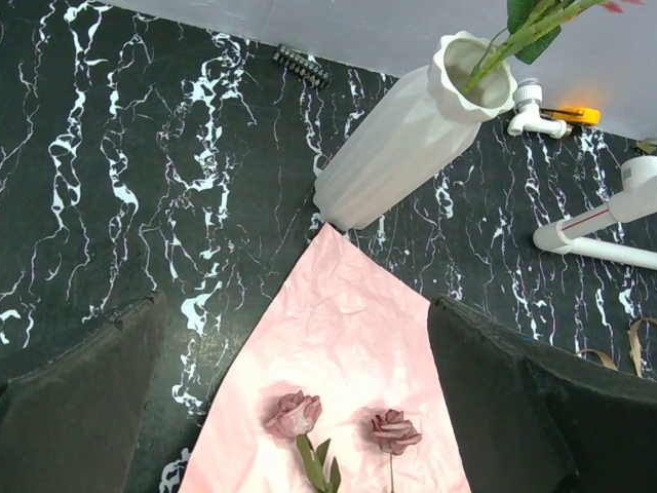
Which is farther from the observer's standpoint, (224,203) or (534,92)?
(534,92)

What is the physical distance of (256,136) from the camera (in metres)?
0.517

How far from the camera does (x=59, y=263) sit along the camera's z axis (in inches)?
15.71

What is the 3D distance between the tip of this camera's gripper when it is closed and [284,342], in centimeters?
31.8

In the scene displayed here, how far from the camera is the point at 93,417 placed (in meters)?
0.096

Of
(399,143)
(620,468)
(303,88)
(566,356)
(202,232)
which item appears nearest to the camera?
(620,468)

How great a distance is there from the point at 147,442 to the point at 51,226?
0.220 metres

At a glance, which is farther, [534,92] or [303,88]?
[534,92]

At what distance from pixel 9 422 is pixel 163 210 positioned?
1.334 feet

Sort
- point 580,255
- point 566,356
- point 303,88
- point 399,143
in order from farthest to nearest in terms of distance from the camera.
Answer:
1. point 580,255
2. point 303,88
3. point 399,143
4. point 566,356

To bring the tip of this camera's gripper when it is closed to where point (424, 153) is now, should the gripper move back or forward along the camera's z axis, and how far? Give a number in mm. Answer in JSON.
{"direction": "forward", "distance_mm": 211}

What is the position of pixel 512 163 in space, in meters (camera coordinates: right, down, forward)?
(0.267, -0.120, 0.661)

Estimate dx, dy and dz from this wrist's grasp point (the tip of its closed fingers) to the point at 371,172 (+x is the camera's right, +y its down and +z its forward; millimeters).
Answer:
(49, -86, 257)

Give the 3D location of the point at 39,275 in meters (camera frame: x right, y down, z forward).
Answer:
(-0.266, 0.027, 0.390)

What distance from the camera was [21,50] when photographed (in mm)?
442

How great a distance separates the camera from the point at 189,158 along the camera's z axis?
477mm

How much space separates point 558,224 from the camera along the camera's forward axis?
1.915 ft

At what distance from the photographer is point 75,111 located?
44.5cm

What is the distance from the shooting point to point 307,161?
53.2 centimetres

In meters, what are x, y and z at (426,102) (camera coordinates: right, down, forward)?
(0.071, -0.106, 0.332)

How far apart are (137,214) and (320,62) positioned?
1.036 feet

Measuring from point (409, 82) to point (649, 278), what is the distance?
57.6cm

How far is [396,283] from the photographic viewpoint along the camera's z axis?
0.526 m

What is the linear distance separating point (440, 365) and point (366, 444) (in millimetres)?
357

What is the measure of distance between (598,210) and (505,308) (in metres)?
0.157

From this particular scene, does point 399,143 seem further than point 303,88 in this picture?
No

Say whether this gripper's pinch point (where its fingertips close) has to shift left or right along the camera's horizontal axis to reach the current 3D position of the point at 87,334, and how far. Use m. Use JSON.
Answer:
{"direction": "left", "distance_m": 0.045}
